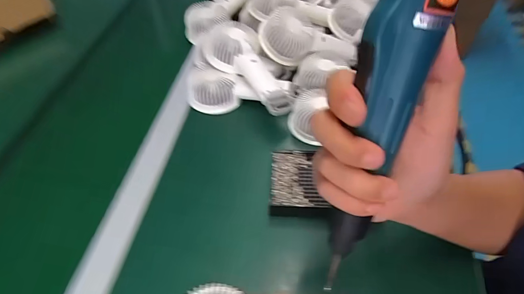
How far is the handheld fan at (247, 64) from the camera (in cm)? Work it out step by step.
Edges: (209, 33), (293, 100)
Physical span ≈ 16.7 cm
Span in pixels = sqrt((293 - 209)^2 + (100 - 33)^2) = 107 px
Focal length ≈ 310 px
Distance from the camera = focal length * physical span / span in pixels = 310 * 16.7 / 107 = 48.4 cm
